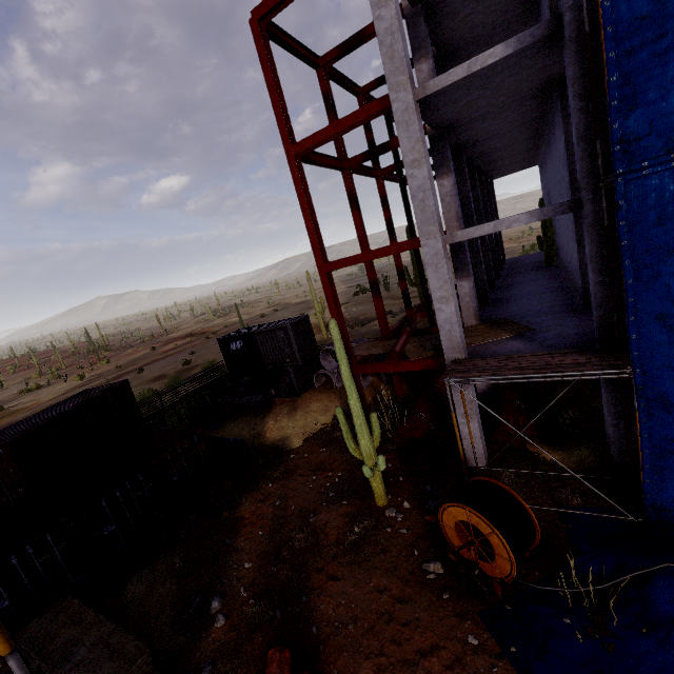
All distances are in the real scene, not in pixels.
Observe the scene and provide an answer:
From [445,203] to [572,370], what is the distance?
8.04 m

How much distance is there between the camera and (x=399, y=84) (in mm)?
9133

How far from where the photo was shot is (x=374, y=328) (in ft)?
117

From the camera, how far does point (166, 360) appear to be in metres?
68.6

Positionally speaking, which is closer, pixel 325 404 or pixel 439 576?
pixel 439 576

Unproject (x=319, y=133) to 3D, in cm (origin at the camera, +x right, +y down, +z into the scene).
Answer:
(-55, -646, 1068)

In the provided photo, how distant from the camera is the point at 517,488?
1016 cm

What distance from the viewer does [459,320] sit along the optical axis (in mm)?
10688

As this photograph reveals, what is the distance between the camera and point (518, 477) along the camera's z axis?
10.6 meters

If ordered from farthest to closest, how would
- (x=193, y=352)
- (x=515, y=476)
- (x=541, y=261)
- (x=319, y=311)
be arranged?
(x=193, y=352) → (x=319, y=311) → (x=541, y=261) → (x=515, y=476)

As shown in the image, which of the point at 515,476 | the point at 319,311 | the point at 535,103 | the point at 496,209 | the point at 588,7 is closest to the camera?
the point at 588,7

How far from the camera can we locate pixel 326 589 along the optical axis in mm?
8578

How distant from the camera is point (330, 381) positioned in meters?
22.5

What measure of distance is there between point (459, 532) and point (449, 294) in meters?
6.33

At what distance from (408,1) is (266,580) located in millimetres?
18670

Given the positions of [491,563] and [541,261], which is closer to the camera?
[491,563]

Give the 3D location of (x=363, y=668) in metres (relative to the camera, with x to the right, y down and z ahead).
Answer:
(0.54, 6.69, 6.80)

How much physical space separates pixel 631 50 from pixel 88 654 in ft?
53.1

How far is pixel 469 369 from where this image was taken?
9516mm

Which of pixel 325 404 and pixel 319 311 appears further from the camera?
pixel 319 311

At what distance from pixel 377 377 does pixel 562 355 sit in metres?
13.1

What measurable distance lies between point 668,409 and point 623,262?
329 cm

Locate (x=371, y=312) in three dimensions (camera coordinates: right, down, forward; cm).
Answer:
(634, -459, 6244)
